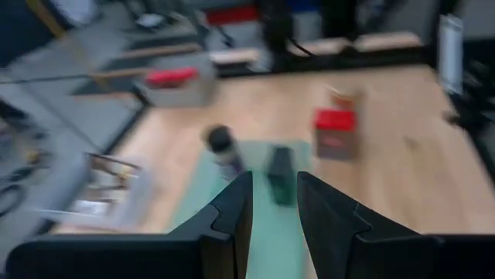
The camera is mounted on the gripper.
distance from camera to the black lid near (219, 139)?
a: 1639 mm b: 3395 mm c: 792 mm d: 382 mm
d
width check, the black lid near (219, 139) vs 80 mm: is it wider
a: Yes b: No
b
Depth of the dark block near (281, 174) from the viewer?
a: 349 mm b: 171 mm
a
